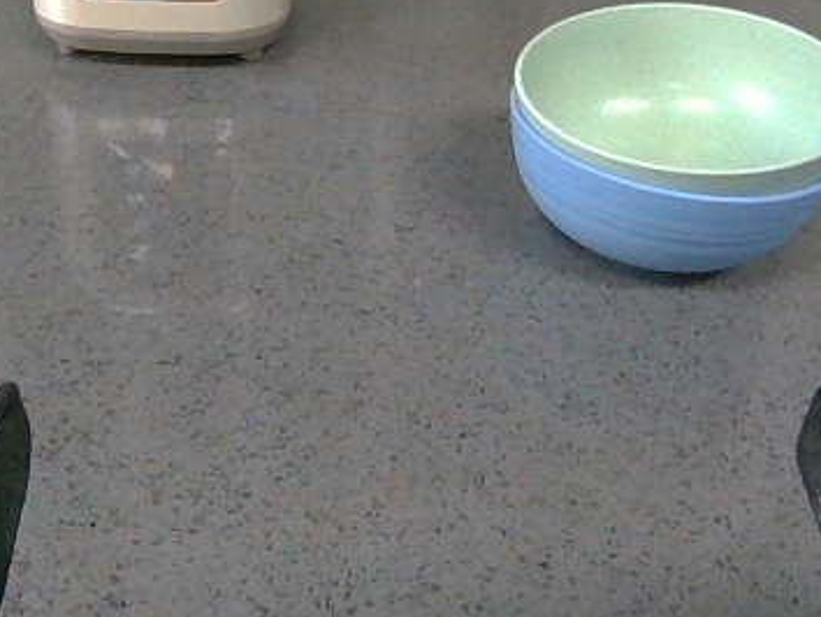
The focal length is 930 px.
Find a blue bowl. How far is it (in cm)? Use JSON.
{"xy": [627, 221], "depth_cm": 35.3}
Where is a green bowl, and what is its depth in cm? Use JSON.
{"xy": [683, 96], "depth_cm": 43.9}
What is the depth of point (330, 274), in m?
0.38
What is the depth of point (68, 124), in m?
0.48
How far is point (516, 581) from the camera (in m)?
0.26
